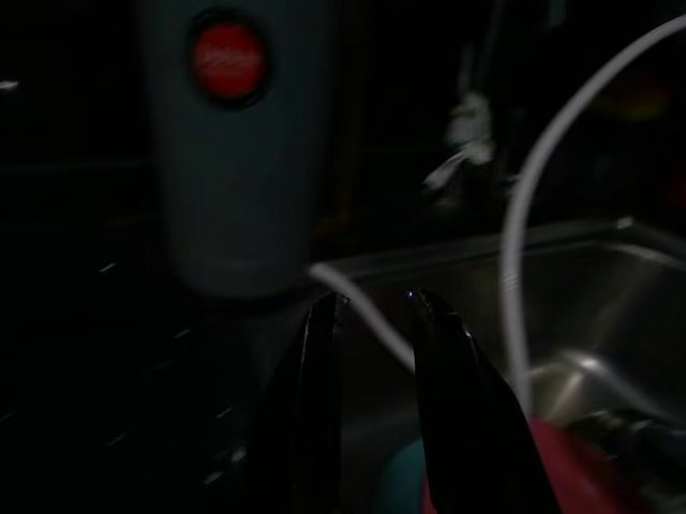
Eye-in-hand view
(1) which is deeper point column 545, row 245 or point column 623, row 455
Solution: Point column 545, row 245
(2) What depth would a depth sensor at the camera report for point column 482, row 244?
Solution: Around 448 mm
(3) Give me the range from the camera to point column 556, row 270.
Solution: Around 506 mm
(4) Estimate how far point column 232, row 164 lies from point column 643, row 226 in the physical scene.
Solution: Around 523 mm
